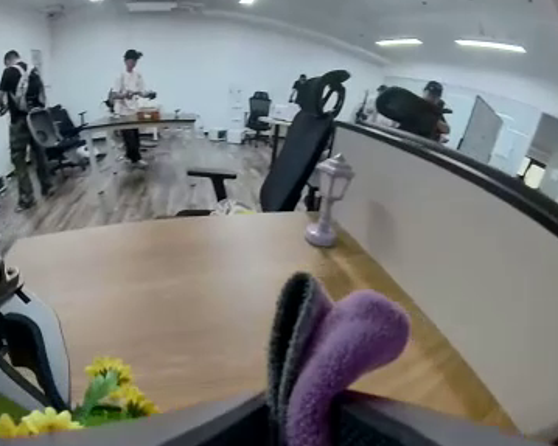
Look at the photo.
depth to point (97, 182) - 272.7 cm
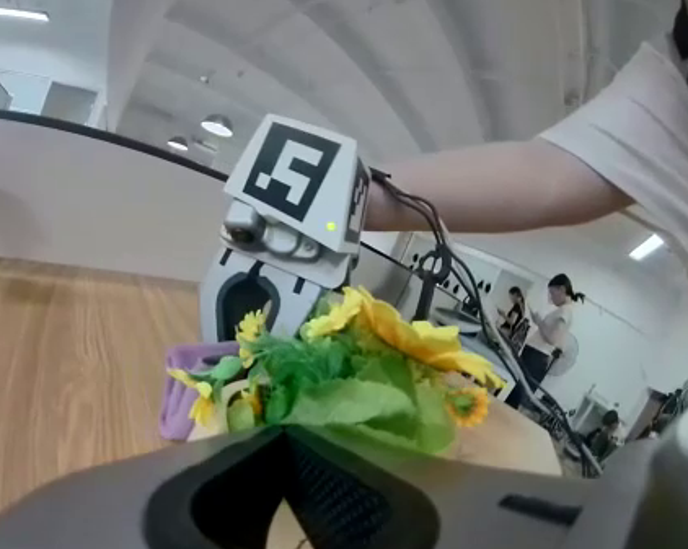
depth to point (222, 183) - 46.9 cm
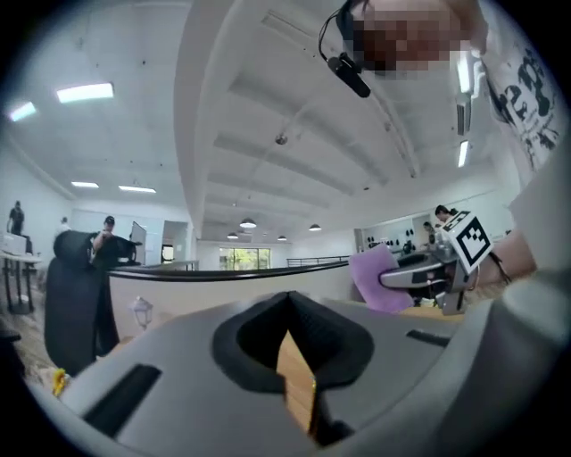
depth to point (371, 179) - 425.9 cm
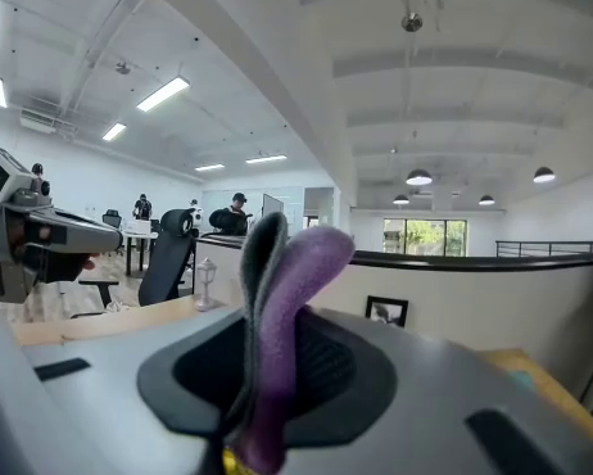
depth to point (127, 144) - 383.1 cm
